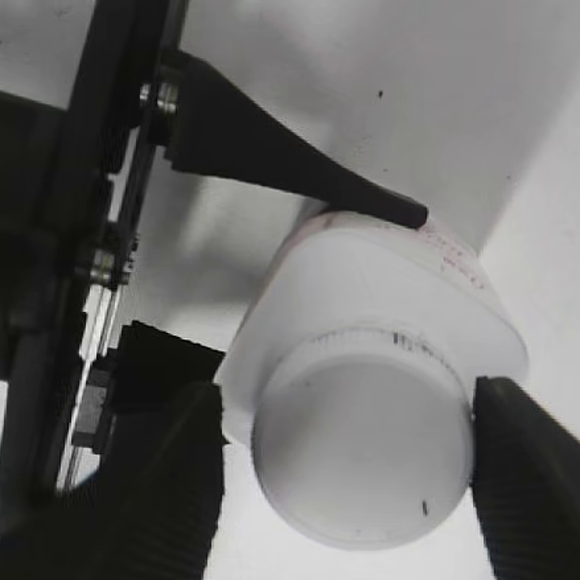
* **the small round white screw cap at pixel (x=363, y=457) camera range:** 11 cm
